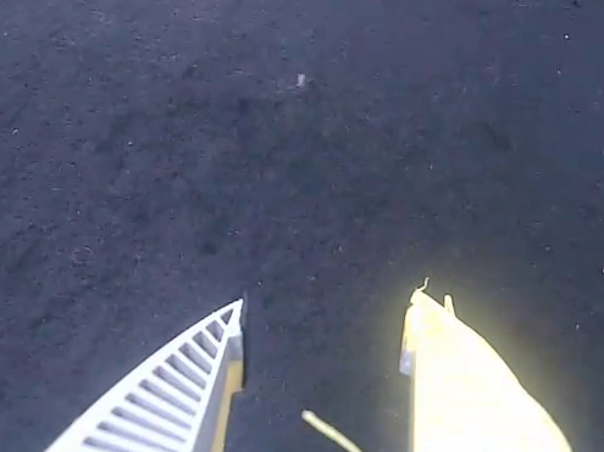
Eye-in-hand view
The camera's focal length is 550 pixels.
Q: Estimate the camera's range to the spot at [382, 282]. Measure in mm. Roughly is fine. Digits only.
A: 239
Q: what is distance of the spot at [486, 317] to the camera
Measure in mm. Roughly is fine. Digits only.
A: 238
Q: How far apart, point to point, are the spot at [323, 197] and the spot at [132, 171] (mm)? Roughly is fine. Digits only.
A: 88
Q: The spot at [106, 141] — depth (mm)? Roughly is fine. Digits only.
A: 262
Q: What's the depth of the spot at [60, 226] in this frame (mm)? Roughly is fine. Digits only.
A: 236
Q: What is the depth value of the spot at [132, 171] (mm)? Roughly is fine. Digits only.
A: 255
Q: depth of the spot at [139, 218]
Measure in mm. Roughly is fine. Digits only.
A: 242
